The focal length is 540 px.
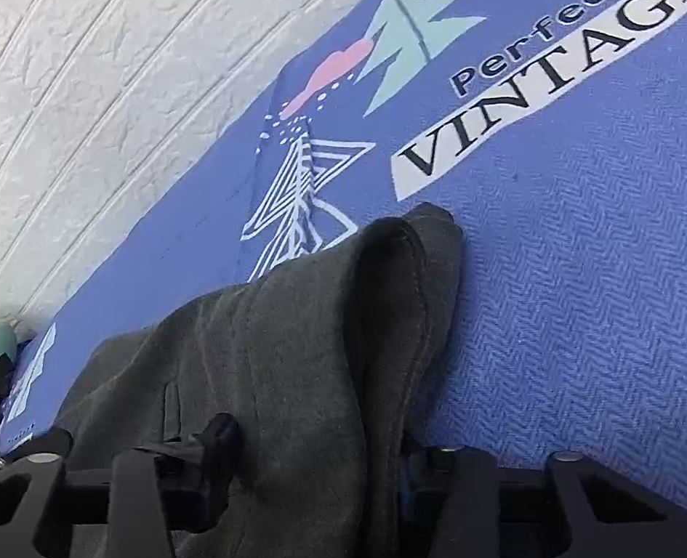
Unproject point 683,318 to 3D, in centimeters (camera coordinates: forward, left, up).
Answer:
(10.5, -7.7, -0.8)

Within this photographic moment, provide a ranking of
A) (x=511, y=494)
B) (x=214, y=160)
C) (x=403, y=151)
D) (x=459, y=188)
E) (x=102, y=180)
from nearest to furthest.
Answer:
(x=511, y=494) < (x=459, y=188) < (x=403, y=151) < (x=214, y=160) < (x=102, y=180)

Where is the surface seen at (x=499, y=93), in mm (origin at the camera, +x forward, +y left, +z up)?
(207, -65, 76)

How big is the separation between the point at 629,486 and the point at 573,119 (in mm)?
132

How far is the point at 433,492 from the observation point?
8.3cm

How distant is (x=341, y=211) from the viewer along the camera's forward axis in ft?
0.81

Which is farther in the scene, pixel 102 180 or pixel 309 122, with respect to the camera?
pixel 102 180

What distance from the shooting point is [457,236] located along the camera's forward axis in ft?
0.56

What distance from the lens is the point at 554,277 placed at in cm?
14.1

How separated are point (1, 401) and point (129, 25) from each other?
0.57 meters

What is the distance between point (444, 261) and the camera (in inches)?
6.20

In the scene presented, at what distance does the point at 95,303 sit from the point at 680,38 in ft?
1.80

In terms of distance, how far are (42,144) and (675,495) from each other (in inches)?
27.30

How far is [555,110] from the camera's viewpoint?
0.18 meters

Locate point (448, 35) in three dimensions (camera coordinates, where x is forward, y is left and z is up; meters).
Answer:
(0.270, -0.059, 0.133)

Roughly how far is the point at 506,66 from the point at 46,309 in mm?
815

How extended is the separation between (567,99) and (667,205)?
0.223 ft

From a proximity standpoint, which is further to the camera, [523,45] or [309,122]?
[309,122]

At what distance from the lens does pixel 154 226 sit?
1.672 ft

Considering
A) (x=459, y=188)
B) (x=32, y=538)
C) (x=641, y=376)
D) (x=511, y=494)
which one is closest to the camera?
(x=32, y=538)

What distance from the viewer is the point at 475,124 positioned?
208mm

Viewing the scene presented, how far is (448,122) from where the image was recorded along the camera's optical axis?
22.4 centimetres
